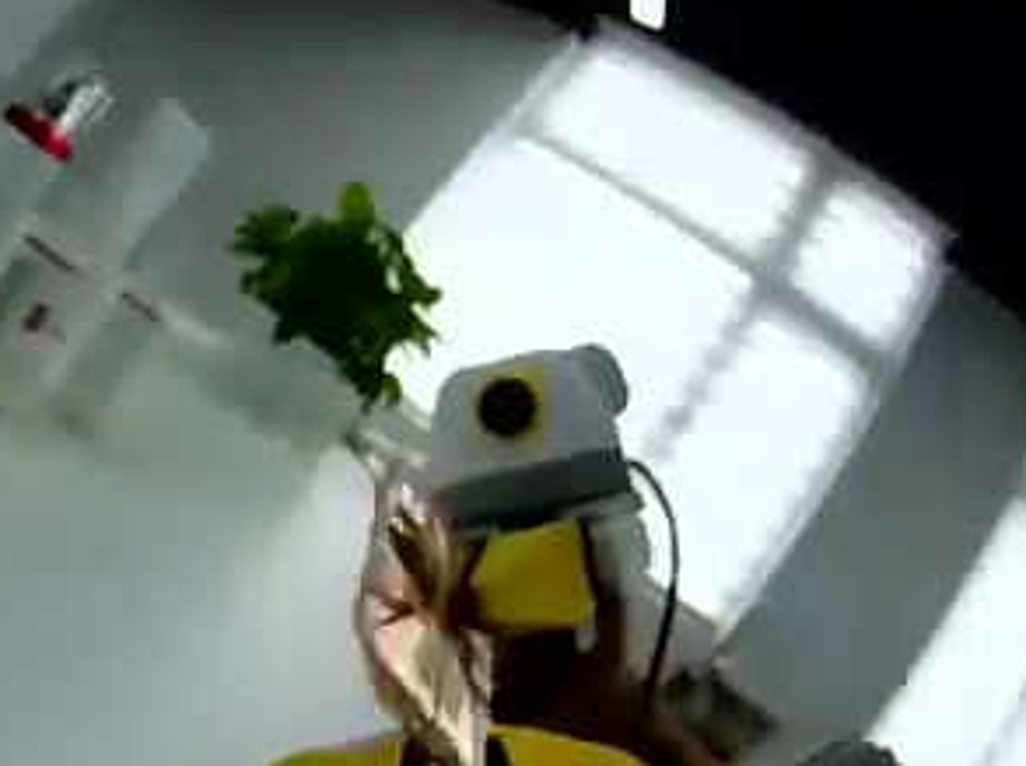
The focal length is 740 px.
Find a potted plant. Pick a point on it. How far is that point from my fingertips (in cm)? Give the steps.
Where the fingertips would meet: at (424, 679), depth ≈ 12.4 cm
Potted plant: at (337, 278), depth ≈ 105.8 cm
Ahead = object depth - fingertip depth = 105.8 - 12.4 = 93.4 cm
Right of the fingertips ≈ -14.3 cm
Down from the fingertips ≈ -21.7 cm
Straight-line distance = √(ahead² + right² + down²) = √(93.4² + (-14.3)² + (-21.7)²) = 96.9 cm
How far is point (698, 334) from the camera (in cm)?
242.7
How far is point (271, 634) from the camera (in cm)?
34.4
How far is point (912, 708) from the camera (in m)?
1.94
